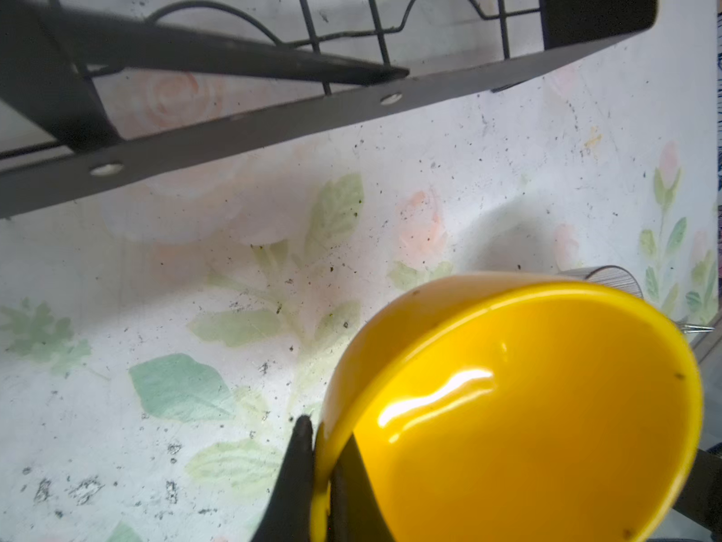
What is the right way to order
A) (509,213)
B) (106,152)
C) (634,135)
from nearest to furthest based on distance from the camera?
(106,152) → (509,213) → (634,135)

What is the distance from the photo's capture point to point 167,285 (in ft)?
0.435

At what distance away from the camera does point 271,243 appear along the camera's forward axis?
15.5 centimetres

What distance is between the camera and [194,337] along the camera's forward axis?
142 mm

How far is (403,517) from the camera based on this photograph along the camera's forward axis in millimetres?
121

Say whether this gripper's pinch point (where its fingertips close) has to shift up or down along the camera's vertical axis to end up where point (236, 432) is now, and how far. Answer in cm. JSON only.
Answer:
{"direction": "down", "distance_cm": 3.3}

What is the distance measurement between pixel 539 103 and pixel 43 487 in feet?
1.200

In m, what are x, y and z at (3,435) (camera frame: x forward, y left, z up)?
(0.108, 0.146, -0.063)

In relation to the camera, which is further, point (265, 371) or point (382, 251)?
point (382, 251)

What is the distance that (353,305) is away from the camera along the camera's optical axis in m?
0.185

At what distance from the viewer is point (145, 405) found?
134mm

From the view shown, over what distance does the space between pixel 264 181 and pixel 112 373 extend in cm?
10.9

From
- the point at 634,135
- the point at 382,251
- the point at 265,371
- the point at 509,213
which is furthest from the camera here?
the point at 634,135

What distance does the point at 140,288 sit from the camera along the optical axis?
5.00 inches

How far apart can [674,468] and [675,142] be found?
395 mm

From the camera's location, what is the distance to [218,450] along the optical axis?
0.154m

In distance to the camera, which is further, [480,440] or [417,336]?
[480,440]

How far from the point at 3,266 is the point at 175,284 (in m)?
0.062

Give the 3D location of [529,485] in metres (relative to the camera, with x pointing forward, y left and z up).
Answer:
(0.128, -0.063, -0.076)

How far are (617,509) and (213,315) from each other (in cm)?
16.9

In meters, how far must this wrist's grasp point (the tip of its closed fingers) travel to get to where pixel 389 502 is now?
0.049

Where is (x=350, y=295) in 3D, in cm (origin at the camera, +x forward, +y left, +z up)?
(18.4, 0.8, -1.3)

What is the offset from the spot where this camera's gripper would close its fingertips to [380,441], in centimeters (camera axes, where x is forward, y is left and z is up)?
(3.1, -2.0, -1.6)

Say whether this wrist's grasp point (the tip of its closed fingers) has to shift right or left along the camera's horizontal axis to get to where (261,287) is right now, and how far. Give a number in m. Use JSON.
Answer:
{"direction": "left", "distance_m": 0.040}

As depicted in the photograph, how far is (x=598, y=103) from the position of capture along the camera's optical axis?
28.8cm

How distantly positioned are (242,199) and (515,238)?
0.681ft

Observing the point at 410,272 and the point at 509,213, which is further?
the point at 509,213
